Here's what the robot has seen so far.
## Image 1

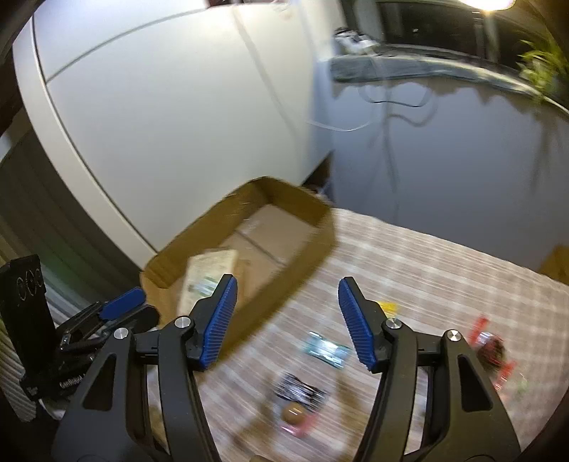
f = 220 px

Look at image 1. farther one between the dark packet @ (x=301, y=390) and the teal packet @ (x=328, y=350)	the teal packet
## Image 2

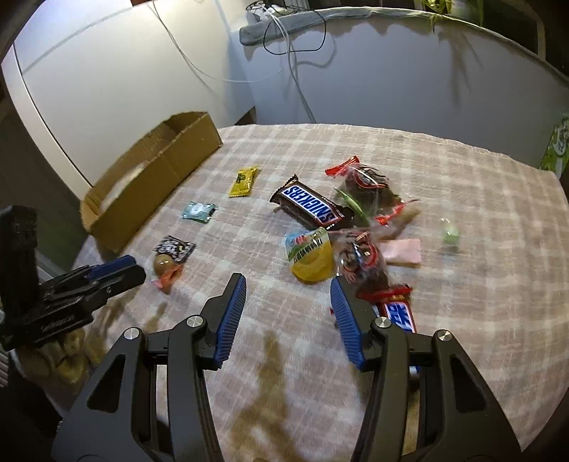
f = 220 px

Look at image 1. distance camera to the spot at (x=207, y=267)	28 cm
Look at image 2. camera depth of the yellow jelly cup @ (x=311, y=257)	16 cm
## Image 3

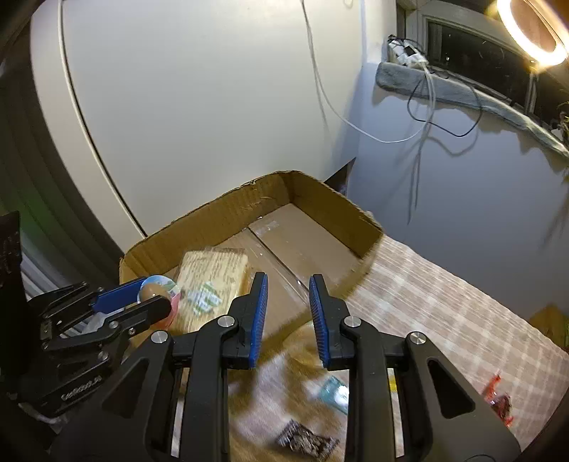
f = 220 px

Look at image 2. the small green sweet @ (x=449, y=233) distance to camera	15 cm
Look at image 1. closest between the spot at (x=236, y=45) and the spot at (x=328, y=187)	the spot at (x=236, y=45)
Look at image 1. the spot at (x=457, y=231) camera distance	60 cm
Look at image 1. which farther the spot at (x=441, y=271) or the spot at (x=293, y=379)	the spot at (x=441, y=271)
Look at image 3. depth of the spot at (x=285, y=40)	27 cm
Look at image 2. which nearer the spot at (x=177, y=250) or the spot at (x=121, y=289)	the spot at (x=121, y=289)
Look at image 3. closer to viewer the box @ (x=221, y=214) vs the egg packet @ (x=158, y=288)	the egg packet
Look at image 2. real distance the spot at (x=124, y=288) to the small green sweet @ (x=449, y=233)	28 cm
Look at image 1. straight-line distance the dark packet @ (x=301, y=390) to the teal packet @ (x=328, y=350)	5 cm
